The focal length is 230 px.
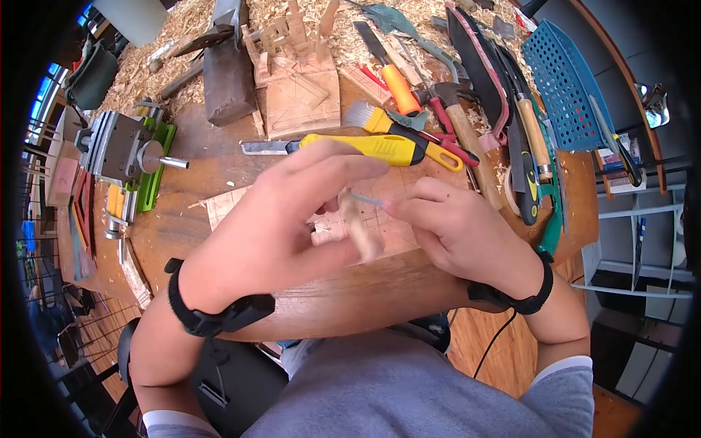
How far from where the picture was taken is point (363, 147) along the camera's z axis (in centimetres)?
23.8

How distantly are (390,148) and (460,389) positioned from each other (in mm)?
298

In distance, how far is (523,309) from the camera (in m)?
0.174

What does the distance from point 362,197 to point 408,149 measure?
0.074 metres

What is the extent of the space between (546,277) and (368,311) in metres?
0.216

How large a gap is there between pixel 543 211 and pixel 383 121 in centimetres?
30.6

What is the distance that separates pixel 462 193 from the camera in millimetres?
172

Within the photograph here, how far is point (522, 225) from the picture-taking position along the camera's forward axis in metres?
0.281

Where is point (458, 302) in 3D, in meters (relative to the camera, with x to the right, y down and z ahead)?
(0.136, 0.114, 0.270)

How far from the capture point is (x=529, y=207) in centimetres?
25.1

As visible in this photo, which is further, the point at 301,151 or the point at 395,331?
the point at 395,331

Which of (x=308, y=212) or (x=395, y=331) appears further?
(x=395, y=331)

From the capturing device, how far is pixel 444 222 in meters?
0.164

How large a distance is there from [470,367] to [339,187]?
1471 mm

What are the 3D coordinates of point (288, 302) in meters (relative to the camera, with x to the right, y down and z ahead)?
(-0.085, 0.101, 0.251)

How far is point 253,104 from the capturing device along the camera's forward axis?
0.754 ft

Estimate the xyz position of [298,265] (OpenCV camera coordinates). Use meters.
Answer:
(-0.038, 0.029, 0.135)

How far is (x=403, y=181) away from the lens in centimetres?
25.2

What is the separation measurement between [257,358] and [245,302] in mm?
533

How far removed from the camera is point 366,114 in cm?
25.1
